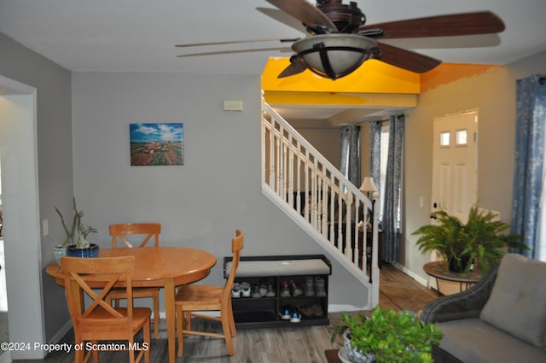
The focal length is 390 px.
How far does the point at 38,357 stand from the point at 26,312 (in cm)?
38

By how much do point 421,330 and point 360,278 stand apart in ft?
8.48

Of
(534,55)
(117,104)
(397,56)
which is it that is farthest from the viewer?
(117,104)

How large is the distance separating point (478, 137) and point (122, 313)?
12.1 ft

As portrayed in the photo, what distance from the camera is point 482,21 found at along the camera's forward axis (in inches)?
54.6

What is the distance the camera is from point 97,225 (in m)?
3.95

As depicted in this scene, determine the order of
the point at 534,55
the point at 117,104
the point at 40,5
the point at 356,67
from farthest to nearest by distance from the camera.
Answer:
the point at 117,104
the point at 534,55
the point at 40,5
the point at 356,67

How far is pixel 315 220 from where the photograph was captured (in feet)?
13.5

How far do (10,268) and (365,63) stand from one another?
14.4 feet

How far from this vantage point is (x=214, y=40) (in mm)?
2828

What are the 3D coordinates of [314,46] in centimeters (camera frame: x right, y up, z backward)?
(15, 50, -143)

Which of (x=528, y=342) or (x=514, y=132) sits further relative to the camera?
(x=514, y=132)

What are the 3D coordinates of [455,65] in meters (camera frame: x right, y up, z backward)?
(2.07, 1.31, -4.41)

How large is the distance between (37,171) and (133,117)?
109 centimetres

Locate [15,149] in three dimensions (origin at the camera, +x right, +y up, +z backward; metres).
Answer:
(-2.03, 0.25, -3.07)

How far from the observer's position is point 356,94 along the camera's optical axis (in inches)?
203

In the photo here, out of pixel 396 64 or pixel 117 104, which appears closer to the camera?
pixel 396 64

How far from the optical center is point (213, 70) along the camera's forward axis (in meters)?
3.83

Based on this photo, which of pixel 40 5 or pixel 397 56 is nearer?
pixel 397 56

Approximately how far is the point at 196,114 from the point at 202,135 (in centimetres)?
21

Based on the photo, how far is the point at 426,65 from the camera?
1851mm

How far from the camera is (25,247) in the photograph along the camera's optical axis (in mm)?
3139

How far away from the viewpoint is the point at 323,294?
381 centimetres
